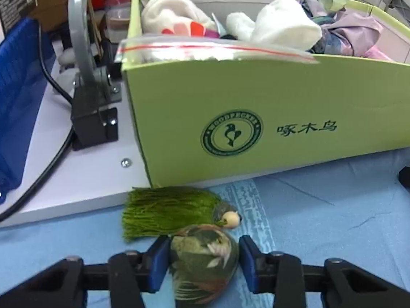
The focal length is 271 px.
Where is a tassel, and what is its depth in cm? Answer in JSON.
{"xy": [164, 212], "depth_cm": 17.4}
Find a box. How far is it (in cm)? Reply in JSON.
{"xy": [276, 124], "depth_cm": 15.2}
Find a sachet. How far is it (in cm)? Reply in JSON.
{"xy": [203, 272], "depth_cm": 12.1}
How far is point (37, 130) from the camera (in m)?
0.21
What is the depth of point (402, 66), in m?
0.13
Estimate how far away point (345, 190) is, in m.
0.20
